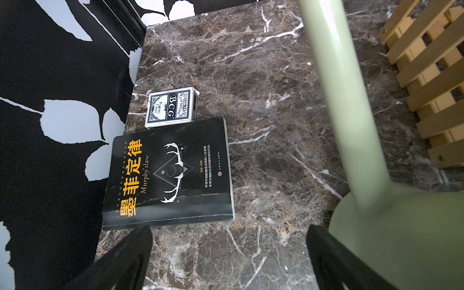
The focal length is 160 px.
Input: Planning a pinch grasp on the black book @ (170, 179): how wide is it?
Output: 5.8 inches
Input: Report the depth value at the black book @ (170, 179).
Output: 10.0 inches
